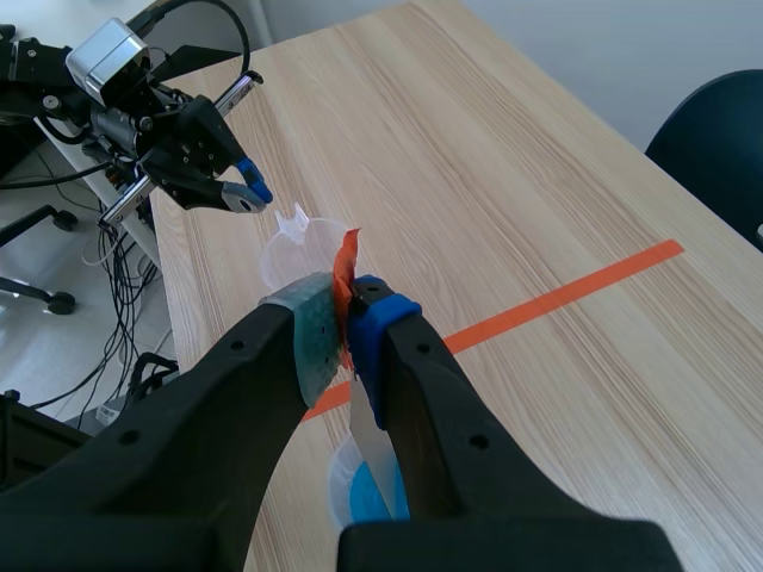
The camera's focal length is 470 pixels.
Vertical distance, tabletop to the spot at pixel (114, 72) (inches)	11
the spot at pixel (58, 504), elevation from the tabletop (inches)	15
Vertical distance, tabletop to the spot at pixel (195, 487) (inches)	14
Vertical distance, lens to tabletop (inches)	17
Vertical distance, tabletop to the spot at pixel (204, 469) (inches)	14
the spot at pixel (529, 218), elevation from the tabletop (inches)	0
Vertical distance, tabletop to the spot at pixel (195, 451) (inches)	14
